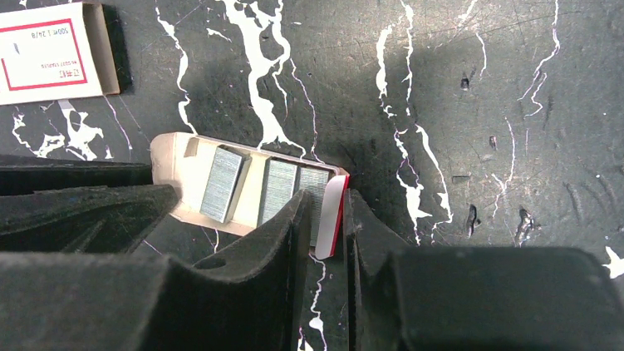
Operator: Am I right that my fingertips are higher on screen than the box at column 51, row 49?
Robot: No.
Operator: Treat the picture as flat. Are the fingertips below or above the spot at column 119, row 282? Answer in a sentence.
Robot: In the picture, the fingertips are above the spot at column 119, row 282.
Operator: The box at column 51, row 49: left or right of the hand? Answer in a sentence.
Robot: Pretty sure it's left.
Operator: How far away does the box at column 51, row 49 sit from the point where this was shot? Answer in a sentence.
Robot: That's 15.4 cm.
